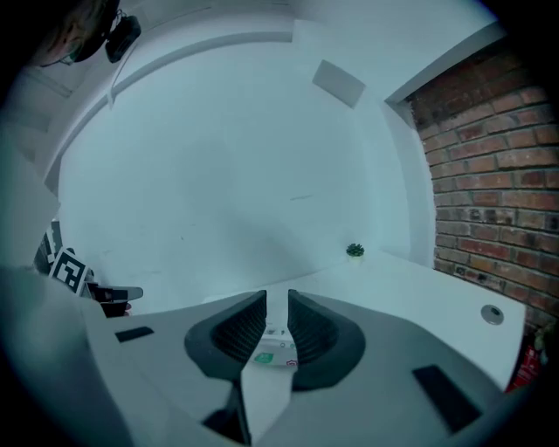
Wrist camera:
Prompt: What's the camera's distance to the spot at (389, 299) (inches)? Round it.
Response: about 10 inches

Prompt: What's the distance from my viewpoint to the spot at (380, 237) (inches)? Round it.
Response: about 20 inches

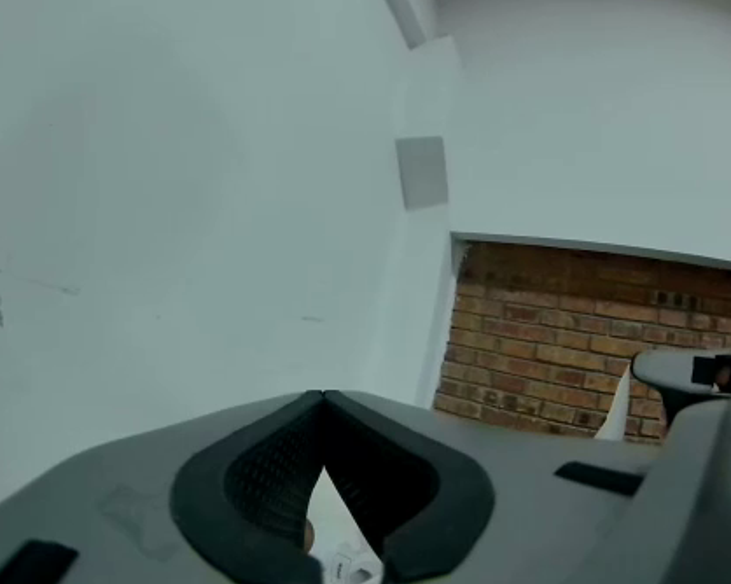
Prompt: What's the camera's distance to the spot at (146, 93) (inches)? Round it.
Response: about 7 inches

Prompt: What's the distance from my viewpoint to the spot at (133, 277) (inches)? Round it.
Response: about 8 inches

